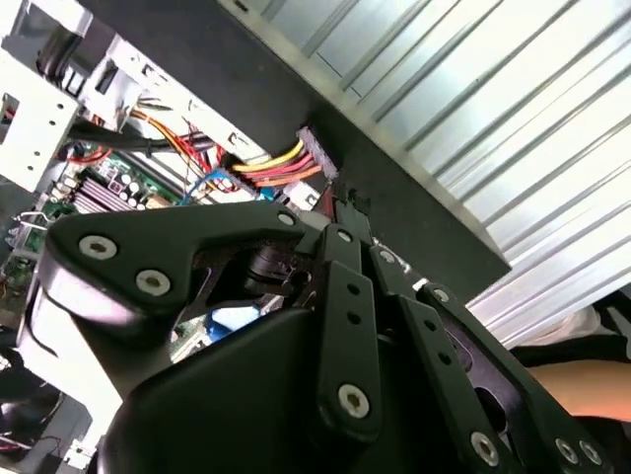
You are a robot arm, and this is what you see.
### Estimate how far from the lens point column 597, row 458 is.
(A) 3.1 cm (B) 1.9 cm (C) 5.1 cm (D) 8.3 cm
D

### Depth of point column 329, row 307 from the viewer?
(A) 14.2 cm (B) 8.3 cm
B

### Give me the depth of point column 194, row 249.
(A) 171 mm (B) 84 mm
B

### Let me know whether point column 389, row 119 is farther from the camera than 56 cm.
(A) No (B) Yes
A

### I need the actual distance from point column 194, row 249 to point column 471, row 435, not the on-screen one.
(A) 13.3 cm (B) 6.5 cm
B

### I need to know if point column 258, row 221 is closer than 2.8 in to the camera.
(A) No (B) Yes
A

